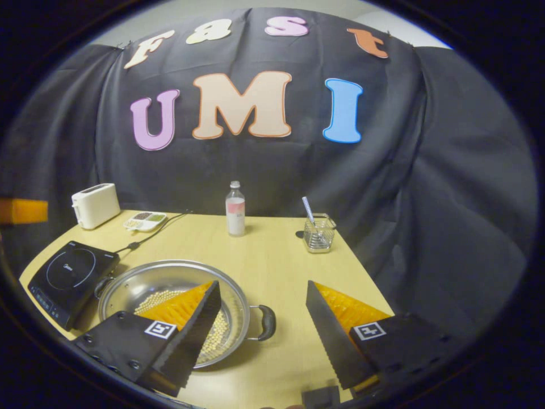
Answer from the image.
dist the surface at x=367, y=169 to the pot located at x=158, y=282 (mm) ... 802
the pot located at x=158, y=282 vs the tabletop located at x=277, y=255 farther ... tabletop
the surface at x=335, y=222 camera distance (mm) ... 776
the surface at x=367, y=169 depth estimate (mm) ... 663
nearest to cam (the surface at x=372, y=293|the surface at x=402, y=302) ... surface at x=372, y=293
